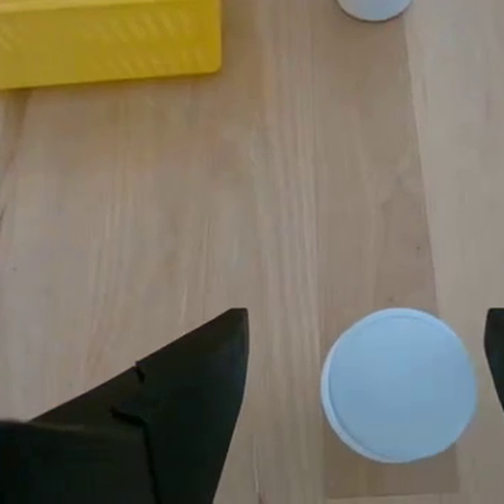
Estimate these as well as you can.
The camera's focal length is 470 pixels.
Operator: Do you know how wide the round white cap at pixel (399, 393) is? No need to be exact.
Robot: 0.04 meters.
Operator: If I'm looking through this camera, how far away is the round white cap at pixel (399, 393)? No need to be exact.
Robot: 0.11 meters.
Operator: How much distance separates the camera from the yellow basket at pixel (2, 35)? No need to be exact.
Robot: 0.19 meters.
